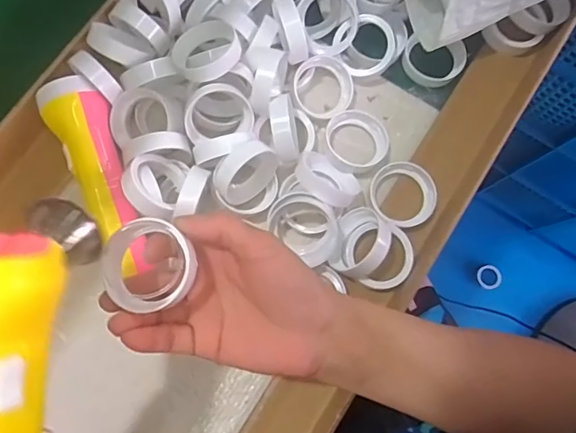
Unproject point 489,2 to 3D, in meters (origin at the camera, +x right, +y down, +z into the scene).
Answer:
(0.156, -0.167, 0.372)

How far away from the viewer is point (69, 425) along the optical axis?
0.370 metres

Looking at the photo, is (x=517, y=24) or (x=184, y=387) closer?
(x=184, y=387)

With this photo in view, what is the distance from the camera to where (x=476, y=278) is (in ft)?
3.875

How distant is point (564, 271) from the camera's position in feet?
3.741

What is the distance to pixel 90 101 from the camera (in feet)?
1.191

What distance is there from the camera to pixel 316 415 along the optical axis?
36.4cm

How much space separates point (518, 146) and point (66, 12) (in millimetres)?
754

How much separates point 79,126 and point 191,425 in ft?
0.801

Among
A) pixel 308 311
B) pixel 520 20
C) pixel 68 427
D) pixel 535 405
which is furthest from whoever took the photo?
pixel 520 20

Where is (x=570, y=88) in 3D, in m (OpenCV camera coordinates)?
(0.391, -0.178, 0.674)

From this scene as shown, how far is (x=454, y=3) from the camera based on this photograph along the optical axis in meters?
0.366

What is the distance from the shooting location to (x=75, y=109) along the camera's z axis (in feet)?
1.178

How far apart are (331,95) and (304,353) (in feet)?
0.774

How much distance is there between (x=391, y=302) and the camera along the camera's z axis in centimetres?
38.9

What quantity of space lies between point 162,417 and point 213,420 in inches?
1.55

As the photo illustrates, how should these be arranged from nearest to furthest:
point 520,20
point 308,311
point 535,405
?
point 308,311
point 535,405
point 520,20

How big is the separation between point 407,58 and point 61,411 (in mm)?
410

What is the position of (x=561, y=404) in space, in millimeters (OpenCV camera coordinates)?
(170, 117, 313)

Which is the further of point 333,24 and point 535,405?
point 333,24

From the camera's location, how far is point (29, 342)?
19.2 centimetres

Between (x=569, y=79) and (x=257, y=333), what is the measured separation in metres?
0.607

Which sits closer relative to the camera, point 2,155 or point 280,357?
point 280,357
